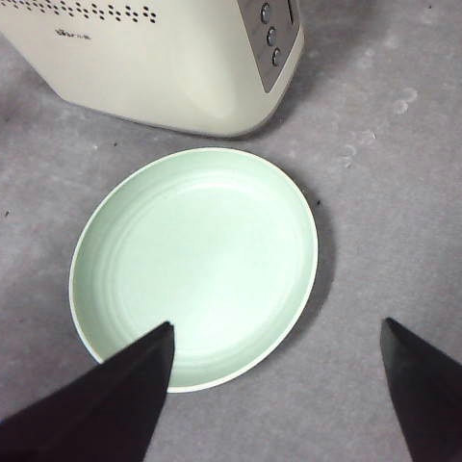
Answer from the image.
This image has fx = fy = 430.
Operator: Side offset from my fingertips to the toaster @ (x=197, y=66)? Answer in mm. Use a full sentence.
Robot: For the fingers to line up with the toaster @ (x=197, y=66), the hand should shift 58 mm left.
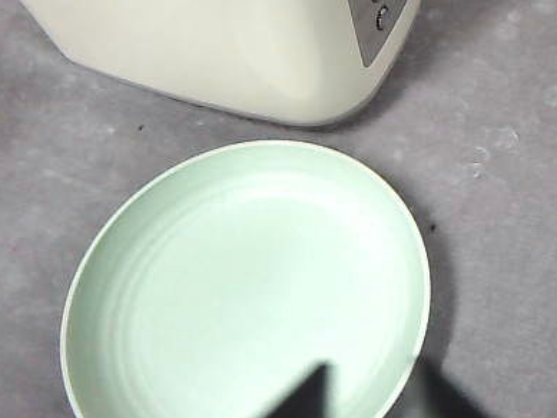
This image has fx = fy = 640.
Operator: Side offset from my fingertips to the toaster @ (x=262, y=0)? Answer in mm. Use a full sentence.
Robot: For the fingers to line up with the toaster @ (x=262, y=0), the hand should shift 53 mm left.
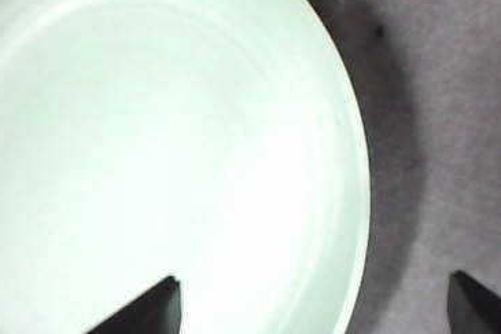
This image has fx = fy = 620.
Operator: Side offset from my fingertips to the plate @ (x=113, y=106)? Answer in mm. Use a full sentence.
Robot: For the fingers to line up with the plate @ (x=113, y=106), the hand should shift 75 mm left.
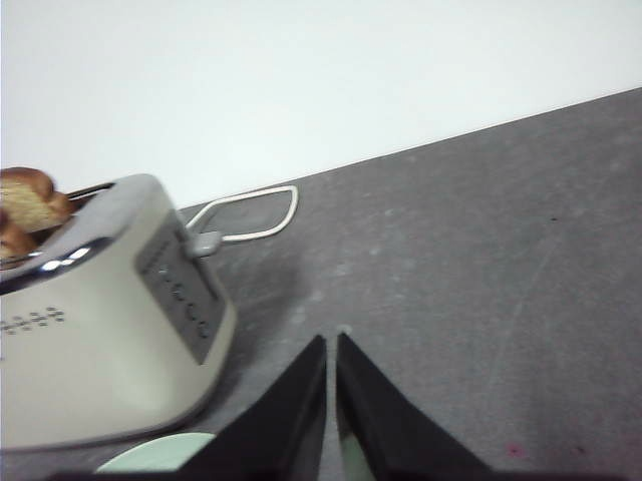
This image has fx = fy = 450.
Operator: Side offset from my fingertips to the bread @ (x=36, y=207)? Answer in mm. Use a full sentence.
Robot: For the fingers to line up with the bread @ (x=36, y=207), the hand should shift 243 mm left.
